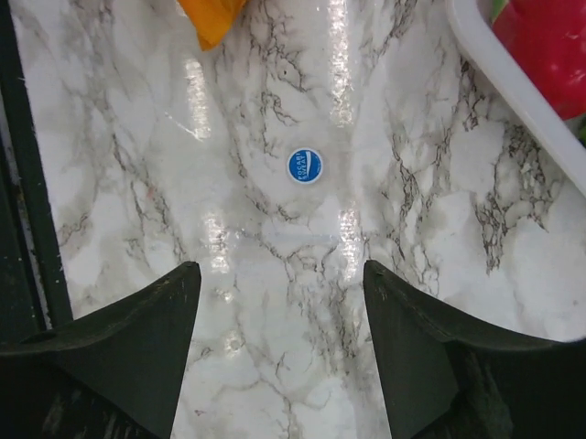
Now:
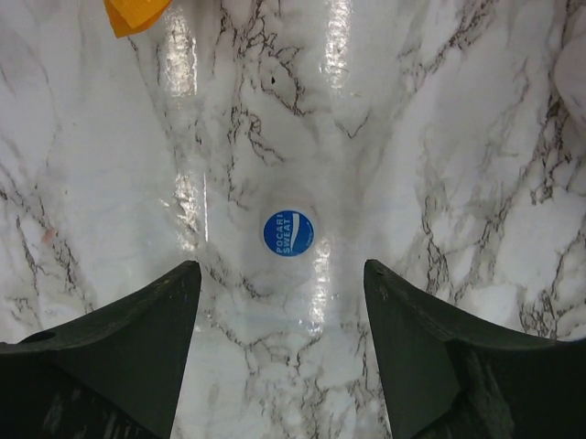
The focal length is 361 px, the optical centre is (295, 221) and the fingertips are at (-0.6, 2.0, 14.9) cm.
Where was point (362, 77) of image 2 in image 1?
[339, 63]
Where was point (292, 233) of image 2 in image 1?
[307, 164]
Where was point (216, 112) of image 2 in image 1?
[252, 96]
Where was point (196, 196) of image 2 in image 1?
[243, 152]
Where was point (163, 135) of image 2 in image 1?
[221, 115]
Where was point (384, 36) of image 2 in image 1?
[349, 36]
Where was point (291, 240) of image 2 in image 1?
[307, 169]
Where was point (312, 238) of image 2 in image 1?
[320, 167]
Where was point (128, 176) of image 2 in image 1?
[201, 144]
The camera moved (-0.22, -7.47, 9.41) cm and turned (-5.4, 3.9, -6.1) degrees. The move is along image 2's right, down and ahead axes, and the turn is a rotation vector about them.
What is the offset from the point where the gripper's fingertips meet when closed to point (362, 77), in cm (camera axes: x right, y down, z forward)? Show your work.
Match in image 1: (339, 63)
Lens distortion: small
Corrected for the turn = (339, 63) rotated by (5.4, -3.9, 6.1) degrees = (335, 27)
Shift in y = 27 - 77 = -50 px
Pixels from centre = 27 - 221 = -194 px
Depth = (focal length * move down - pixels from centre * move ahead) / shift = (361 * (-7.47) - (-194) * 9.41) / (-50) = (-2696.67 - (-1825.54)) / (-50) = -871.13 / (-50) = 17.4 cm
Right of the camera = (x - centre x) * depth / focal length = (362 - 295) * 17.4 / 361 = 3.2 cm
Down from the camera = (y - centre y) * depth / focal length = (77 - 221) * 17.4 / 361 = -6.9 cm
From the fingertips = (right, down, depth) - fingertips = (3.2, -6.9, 17.4) - (-0.6, 2.0, 14.9) = (3.8, -8.9, 2.5) cm
Between the fingers? no
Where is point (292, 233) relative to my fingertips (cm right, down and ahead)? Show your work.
Match in image 1: (307, 164)
Lens distortion: small
Corrected for the turn = (307, 164) rotated by (5.4, -3.9, 6.1) degrees = (290, 129)
Shift in y = 129 - 233 = -104 px
Pixels from centre = 129 - 221 = -92 px
Depth = (focal length * move down - pixels from centre * move ahead) / shift = (361 * (-7.47) - (-92) * 9.41) / (-104) = (-2696.67 - (-865.72)) / (-104) = -1830.95 / (-104) = 17.6 cm
Right of the camera = (x - centre x) * depth / focal length = (292 - 295) * 17.6 / 361 = -0.1 cm
Down from the camera = (y - centre y) * depth / focal length = (233 - 221) * 17.6 / 361 = 0.6 cm
From the fingertips = (right, down, depth) - fingertips = (-0.1, 0.6, 17.6) - (-0.6, 2.0, 14.9) = (0.5, -1.4, 2.7) cm
Between the fingers? no
